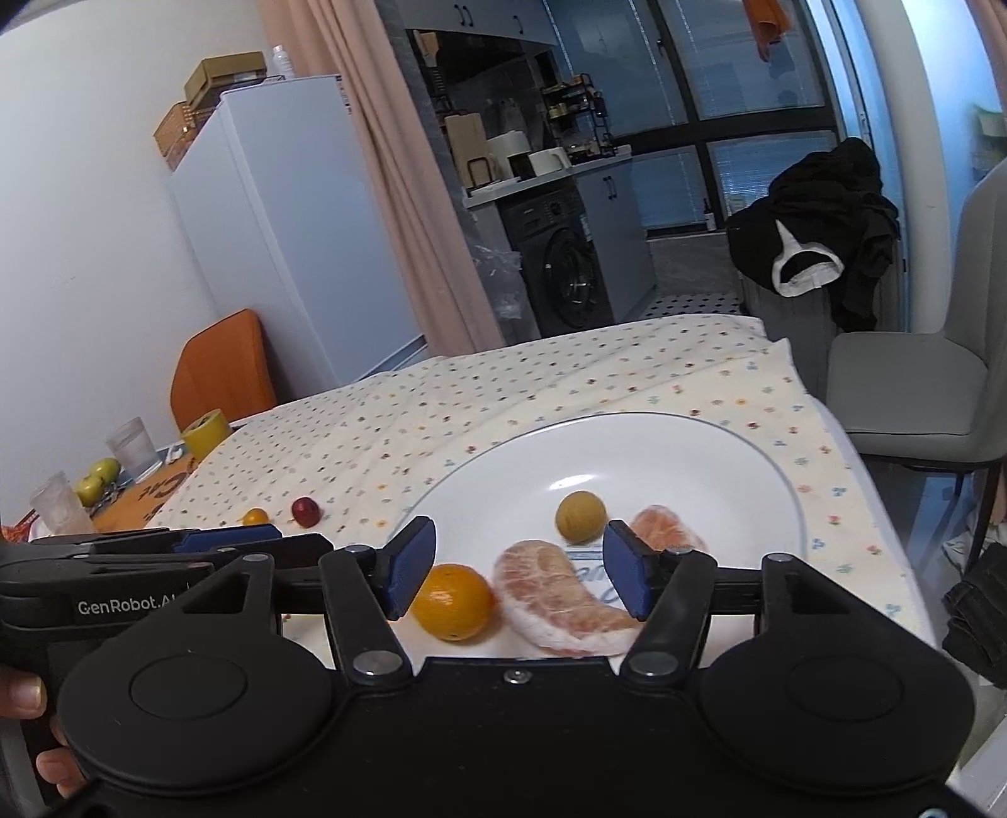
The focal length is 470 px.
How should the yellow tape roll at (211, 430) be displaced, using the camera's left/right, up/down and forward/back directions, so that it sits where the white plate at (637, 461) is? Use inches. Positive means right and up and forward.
20.8, -0.2, -13.0
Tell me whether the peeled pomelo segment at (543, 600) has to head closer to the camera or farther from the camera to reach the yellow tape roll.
farther
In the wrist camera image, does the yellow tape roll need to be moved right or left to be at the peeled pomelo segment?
right
